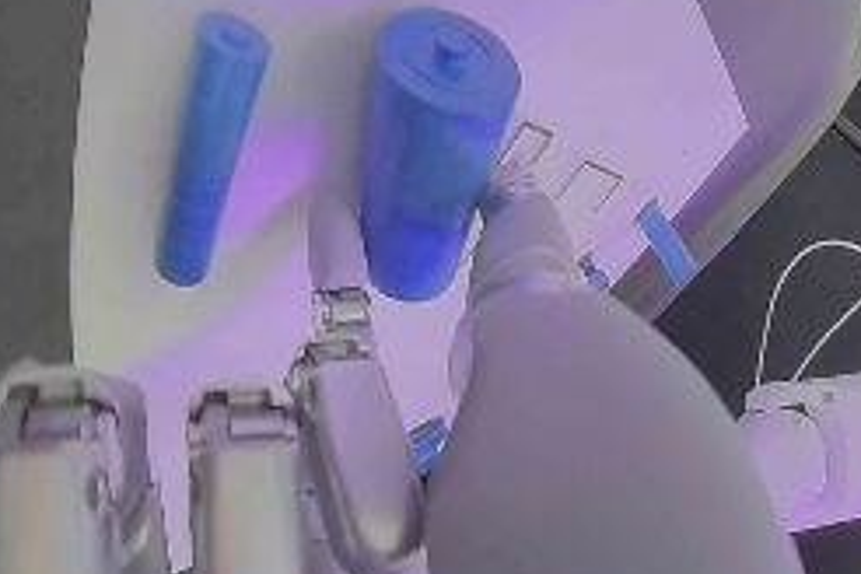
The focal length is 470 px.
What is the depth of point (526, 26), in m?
0.123
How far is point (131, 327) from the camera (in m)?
0.119
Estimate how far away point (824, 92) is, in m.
0.392
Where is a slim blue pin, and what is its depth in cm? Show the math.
Location: (204, 145)
Edge pixels: (182, 286), (237, 19)
Size in the image = √((237 − 182)² + (286 − 19)²) = 273 px
Physical size ≈ 4.9 cm
Depth = focal length × physical size / size in the image = 470 × 4.9 / 273 = 8.4 cm
